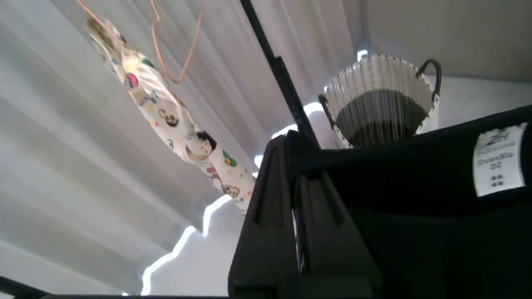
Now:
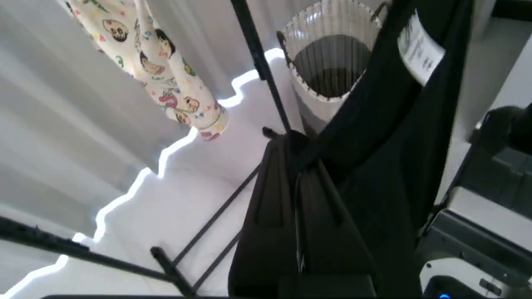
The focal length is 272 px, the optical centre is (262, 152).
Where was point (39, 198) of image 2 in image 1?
[93, 258]
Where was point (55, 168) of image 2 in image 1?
[108, 228]
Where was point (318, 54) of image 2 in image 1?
[361, 109]
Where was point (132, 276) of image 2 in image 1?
out of view
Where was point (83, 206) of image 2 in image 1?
[132, 264]
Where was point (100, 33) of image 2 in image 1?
[156, 120]
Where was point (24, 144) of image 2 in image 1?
[84, 207]
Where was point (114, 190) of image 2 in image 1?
[160, 249]
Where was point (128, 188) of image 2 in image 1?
[173, 247]
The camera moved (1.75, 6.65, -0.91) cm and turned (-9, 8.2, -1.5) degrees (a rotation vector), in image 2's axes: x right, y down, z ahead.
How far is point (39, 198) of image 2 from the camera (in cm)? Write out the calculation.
Match in image 1: (93, 258)
Lens distortion: small
Without the rotation = (93, 258) rotated by (9, -8.2, 1.5) degrees = (41, 215)
Parallax in y = 215 − 198 = 17 px
Pixels from centre = 215 − 152 = 63 px
Depth = (focal length × move down − pixels from centre × move ahead) / parallax = (272 × 6.65 − 63 × (-0.91)) / 17 = (1808.8 − (-57.33)) / 17 = 1866.13 / 17 = 109.8 cm
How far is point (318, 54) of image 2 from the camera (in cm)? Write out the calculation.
Match in image 1: (361, 109)
Lens distortion: small
Without the rotation = (361, 109) rotated by (9, -8.2, 1.5) degrees = (323, 69)
Parallax in y = 69 − 54 = 15 px
Pixels from centre = 69 − 152 = -83 px
Depth = (focal length × move down − pixels from centre × move ahead) / parallax = (272 × 6.65 − (-83) × (-0.91)) / 15 = (1808.8 − 75.53) / 15 = 1733.27 / 15 = 115.6 cm
